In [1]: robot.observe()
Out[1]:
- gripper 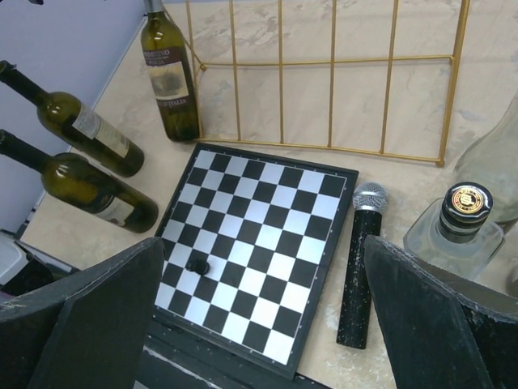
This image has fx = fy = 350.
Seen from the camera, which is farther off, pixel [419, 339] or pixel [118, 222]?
That's pixel [118, 222].
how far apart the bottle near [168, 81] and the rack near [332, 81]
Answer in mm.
I get 292 mm.
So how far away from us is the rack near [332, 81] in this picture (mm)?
Depth: 625 mm.
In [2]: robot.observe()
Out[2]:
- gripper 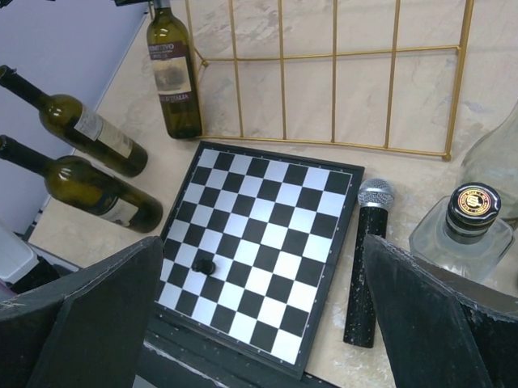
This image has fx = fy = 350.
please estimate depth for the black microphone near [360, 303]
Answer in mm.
Somewhere near 448 mm.
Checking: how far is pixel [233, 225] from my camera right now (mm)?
Pixel [233, 225] sits about 582 mm away.
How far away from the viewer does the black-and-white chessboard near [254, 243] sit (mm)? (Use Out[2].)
Close to 555 mm.
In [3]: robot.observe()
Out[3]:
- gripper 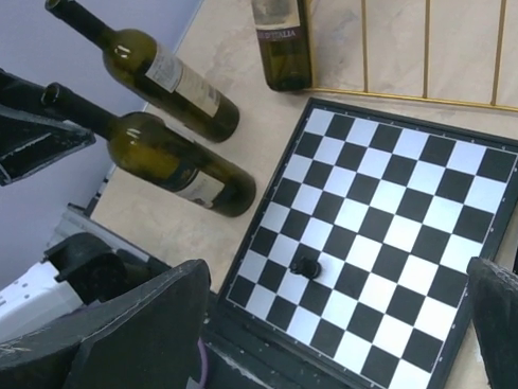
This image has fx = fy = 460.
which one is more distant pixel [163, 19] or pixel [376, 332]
Pixel [163, 19] is further away.
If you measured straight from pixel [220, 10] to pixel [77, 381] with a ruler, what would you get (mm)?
Estimated: 881 mm.
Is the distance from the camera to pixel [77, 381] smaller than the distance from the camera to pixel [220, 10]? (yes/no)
Yes.
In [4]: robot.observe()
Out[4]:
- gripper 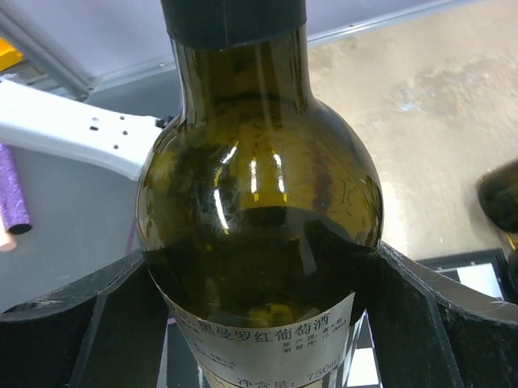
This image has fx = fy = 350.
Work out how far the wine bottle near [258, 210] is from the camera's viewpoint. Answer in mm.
81 mm, roughly.
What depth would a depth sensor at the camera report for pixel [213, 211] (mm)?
Roughly 82 mm from the viewpoint.
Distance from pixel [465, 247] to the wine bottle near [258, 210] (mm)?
Looks like 405 mm.
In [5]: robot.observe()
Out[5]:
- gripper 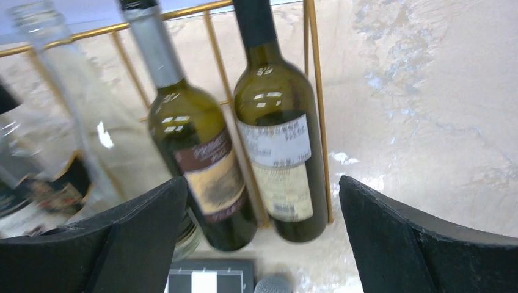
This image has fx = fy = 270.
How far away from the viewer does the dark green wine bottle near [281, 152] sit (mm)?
Depth: 232 mm.
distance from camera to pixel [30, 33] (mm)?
203 mm.
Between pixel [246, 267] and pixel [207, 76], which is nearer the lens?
Should be pixel [246, 267].
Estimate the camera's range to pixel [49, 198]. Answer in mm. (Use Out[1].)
Pixel [49, 198] sits about 812 mm away.
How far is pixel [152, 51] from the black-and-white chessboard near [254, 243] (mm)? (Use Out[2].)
371 mm
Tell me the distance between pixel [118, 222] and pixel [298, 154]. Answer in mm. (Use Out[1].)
Straight line: 336 mm.
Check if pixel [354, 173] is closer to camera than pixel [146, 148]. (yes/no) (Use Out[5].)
No.
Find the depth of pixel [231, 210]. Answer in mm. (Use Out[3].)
Estimated at 663 mm.
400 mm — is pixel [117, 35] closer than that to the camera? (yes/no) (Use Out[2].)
No.
